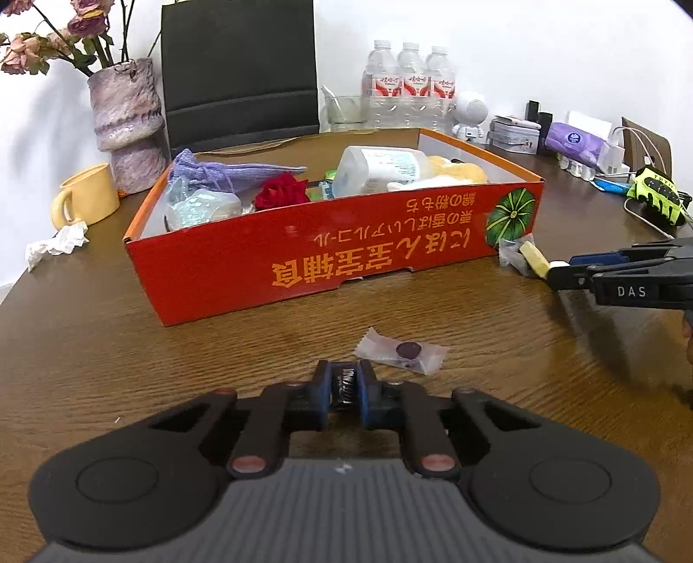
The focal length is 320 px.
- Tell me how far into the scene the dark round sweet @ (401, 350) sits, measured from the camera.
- About 0.19 meters
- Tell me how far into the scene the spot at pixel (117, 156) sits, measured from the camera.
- About 0.42 meters
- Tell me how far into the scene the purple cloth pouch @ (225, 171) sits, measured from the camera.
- About 0.26 meters
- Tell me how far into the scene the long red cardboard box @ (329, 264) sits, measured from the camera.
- About 0.22 meters
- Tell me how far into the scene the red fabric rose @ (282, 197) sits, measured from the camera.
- About 0.28 meters
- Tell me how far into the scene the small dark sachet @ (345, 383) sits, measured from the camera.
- About 0.13 meters
